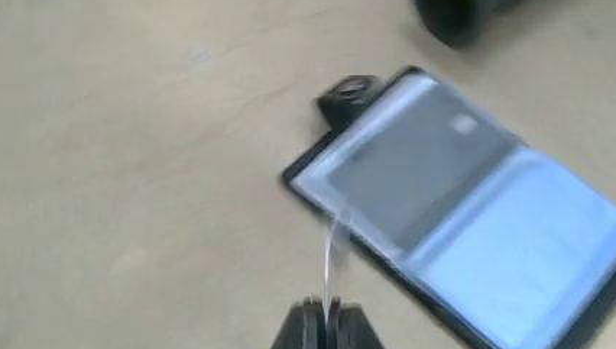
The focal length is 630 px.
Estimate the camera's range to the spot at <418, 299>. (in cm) 28.4 cm.
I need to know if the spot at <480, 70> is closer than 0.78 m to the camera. Yes.
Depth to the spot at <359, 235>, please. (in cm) 29.6 cm.
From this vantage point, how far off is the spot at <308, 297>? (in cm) 28.9 cm.
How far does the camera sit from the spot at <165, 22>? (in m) 0.390 m.
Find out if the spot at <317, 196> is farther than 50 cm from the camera No.
